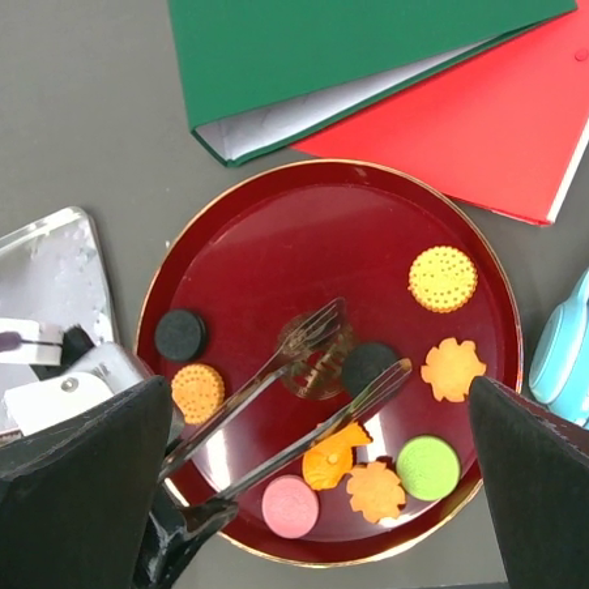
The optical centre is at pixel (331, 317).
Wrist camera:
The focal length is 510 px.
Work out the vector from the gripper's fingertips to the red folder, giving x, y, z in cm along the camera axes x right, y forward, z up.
(12.1, 21.6, 15.5)
